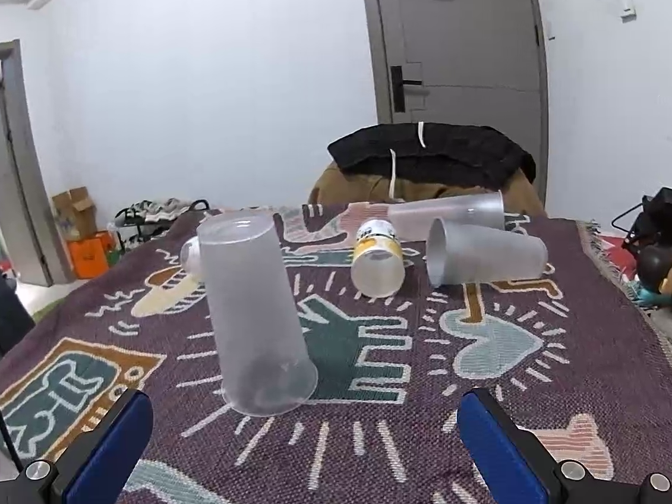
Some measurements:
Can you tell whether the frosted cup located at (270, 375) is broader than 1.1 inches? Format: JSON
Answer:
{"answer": true}
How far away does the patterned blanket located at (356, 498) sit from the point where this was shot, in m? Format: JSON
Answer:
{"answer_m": 0.211}
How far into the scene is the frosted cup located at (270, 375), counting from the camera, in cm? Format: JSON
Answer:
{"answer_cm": 27.8}
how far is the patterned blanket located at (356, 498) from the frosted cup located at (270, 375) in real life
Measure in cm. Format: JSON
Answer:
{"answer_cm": 11.5}
